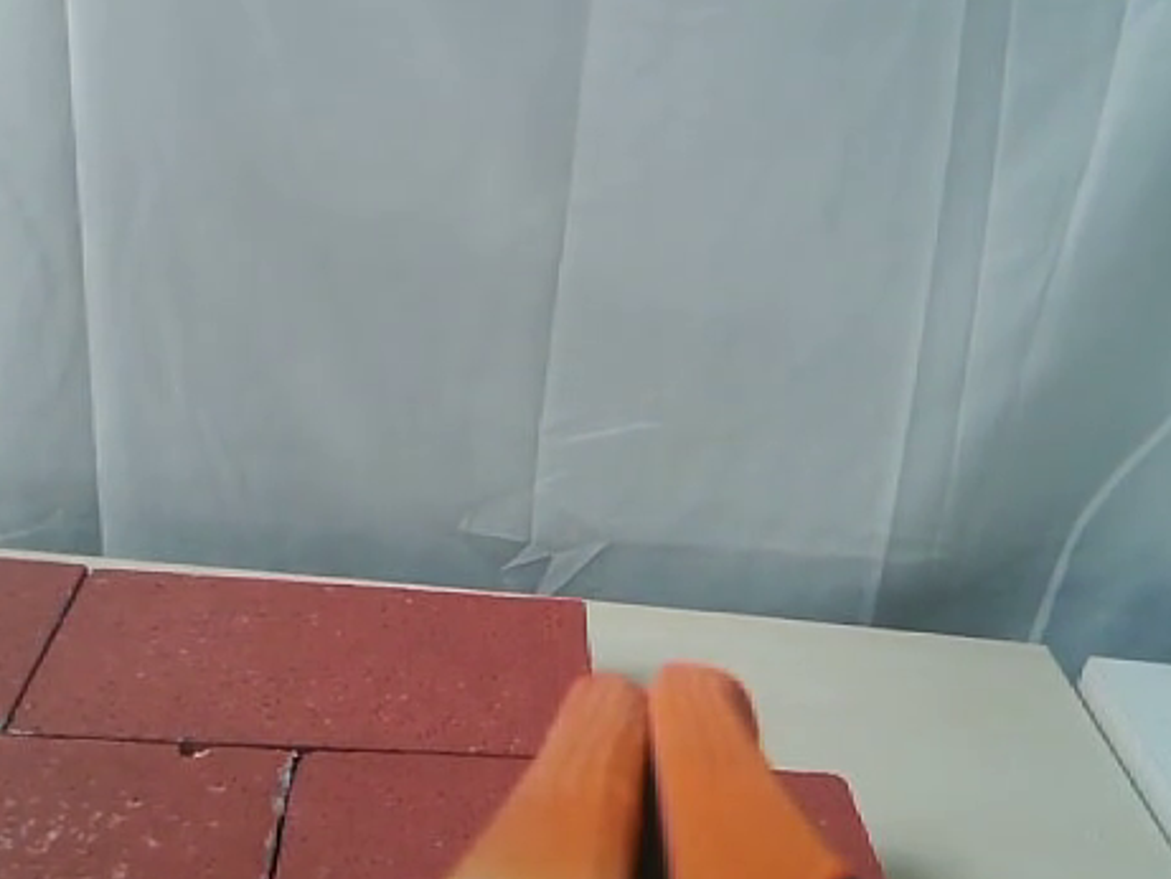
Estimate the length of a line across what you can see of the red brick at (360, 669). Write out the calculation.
True size ≈ 22.3 cm
Opposite edges: (49, 650), (568, 682)
Size in pixels = √((568 − 49)² + (682 − 650)²) = 520 px
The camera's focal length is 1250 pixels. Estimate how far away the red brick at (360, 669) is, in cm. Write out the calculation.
Depth = focal length × true size / size in pixels = 1250 × 22.3 / 520 = 53.6 cm
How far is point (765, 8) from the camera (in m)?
0.630
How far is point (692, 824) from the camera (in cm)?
8.8
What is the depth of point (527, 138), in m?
0.650
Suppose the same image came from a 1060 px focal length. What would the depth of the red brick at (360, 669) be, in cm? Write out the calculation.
Depth = focal length × true size / size in pixels = 1060 × 22.3 / 520 = 45.5 cm
